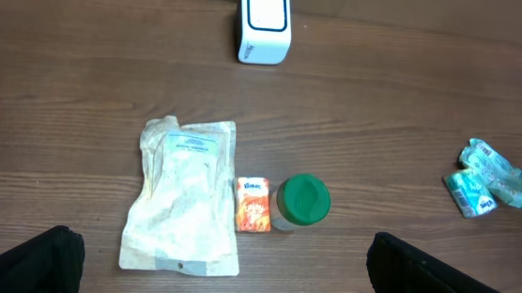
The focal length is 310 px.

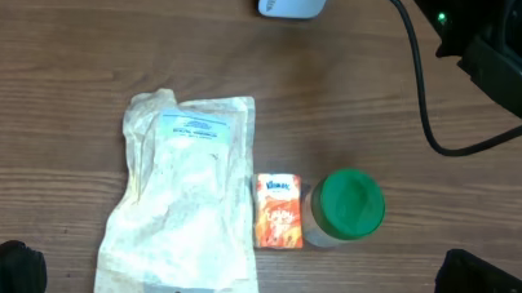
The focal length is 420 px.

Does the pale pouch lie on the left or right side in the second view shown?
Left
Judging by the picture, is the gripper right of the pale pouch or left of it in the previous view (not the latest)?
Right
